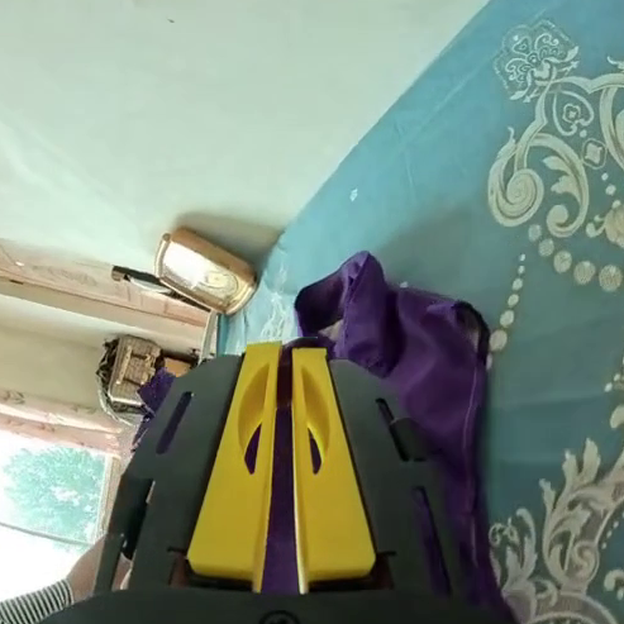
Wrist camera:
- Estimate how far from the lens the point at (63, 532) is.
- Approximately 2853 mm
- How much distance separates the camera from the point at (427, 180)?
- Approximately 490 mm
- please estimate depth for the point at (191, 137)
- Approximately 801 mm
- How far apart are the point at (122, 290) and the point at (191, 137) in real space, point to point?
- Approximately 1634 mm
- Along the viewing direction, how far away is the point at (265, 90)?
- Approximately 665 mm
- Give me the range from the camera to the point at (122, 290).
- Approximately 2109 mm
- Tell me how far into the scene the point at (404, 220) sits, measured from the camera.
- Approximately 522 mm
